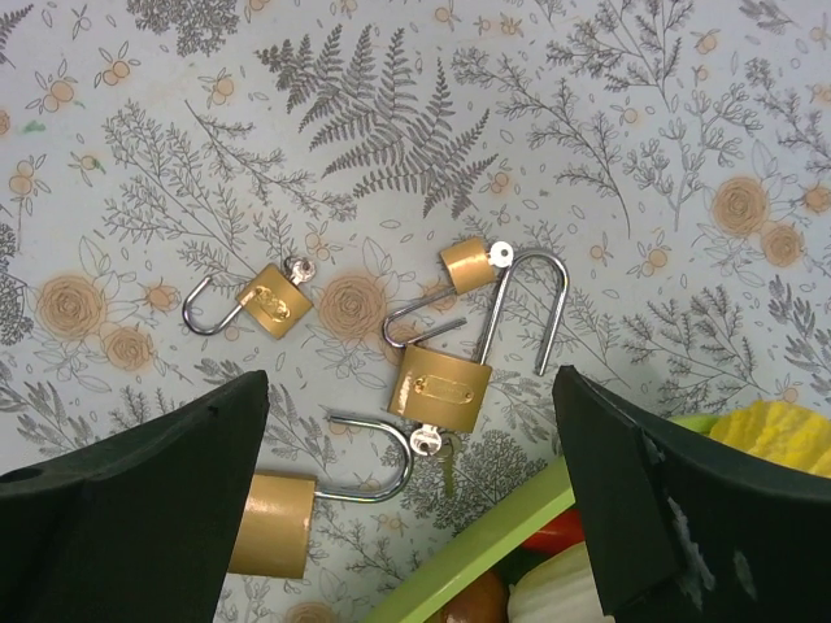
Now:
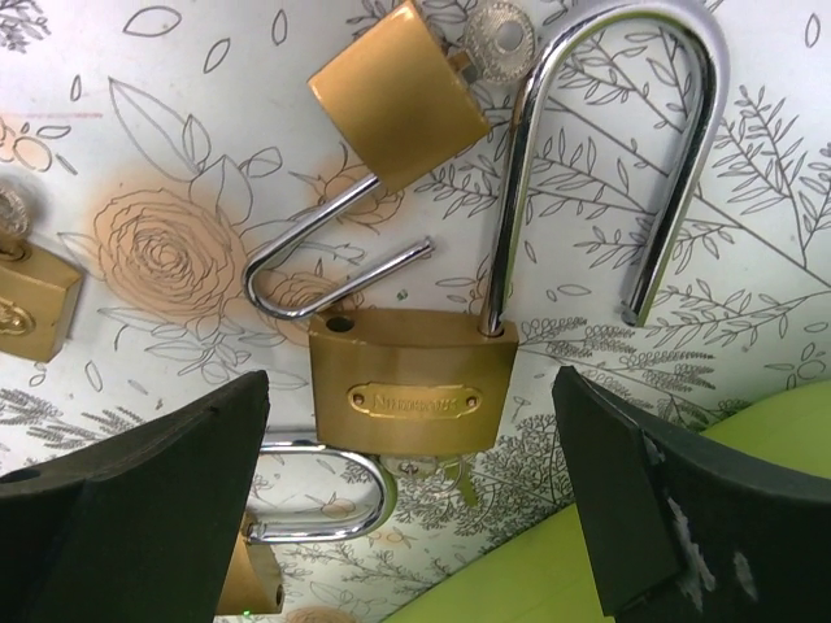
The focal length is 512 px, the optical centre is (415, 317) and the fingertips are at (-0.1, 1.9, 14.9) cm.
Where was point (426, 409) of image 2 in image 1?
[448, 395]
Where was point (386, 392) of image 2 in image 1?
[433, 381]
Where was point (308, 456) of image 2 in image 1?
[368, 436]
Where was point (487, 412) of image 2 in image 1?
[473, 405]
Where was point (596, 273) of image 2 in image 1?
[525, 350]
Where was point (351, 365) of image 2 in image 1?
[422, 364]
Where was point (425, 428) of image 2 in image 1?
[445, 407]
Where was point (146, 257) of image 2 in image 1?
[342, 304]
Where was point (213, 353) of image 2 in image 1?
[347, 359]
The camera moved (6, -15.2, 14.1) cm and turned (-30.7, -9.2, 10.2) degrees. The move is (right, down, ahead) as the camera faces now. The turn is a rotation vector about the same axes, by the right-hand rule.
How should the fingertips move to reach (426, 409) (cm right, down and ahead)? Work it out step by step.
In image 1: (448, 395)
Lens distortion: small
Without the rotation = (448, 395) rotated by (30.7, 9.2, -10.2) degrees = (527, 93)
Disparity in y = 93 − 409 = -316 px
Pixels from centre = 93 − 317 = -224 px
Depth = (focal length × move down − pixels from centre × move ahead) ÷ disparity = (512 × (-15.2) − (-224) × 14.1) ÷ (-316) = (-7782.4 − (-3158.4)) ÷ (-316) = -4624 ÷ (-316) = 14.6 cm
Right of the camera = (x − centre x) × depth ÷ focal length = (426 − 415) × 14.6 ÷ 512 = 0.3 cm
Down from the camera = (y − centre y) × depth ÷ focal length = (409 − 317) × 14.6 ÷ 512 = 2.6 cm
From the fingertips = (right, down, depth) − fingertips = (0.3, 2.6, 14.6) − (-0.1, 1.9, 14.9) = (0.4, 0.7, -0.3) cm
Would the fingertips close on that exact spot? yes
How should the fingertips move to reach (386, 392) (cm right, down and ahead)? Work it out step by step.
In image 1: (433, 381)
Lens distortion: small
Without the rotation = (433, 381) rotated by (30.7, 9.2, -10.2) degrees = (509, 80)
Disparity in y = 80 − 392 = -312 px
Pixels from centre = 80 − 317 = -237 px
Depth = (focal length × move down − pixels from centre × move ahead) ÷ disparity = (512 × (-15.2) − (-237) × 14.1) ÷ (-312) = (-7782.4 − (-3341.7)) ÷ (-312) = -4440.7 ÷ (-312) = 14.2 cm
Right of the camera = (x − centre x) × depth ÷ focal length = (386 − 415) × 14.2 ÷ 512 = -0.8 cm
Down from the camera = (y − centre y) × depth ÷ focal length = (392 − 317) × 14.2 ÷ 512 = 2.1 cm
From the fingertips = (right, down, depth) − fingertips = (-0.8, 2.1, 14.2) − (-0.1, 1.9, 14.9) = (-0.7, 0.2, -0.7) cm
Would the fingertips close on that exact spot? yes
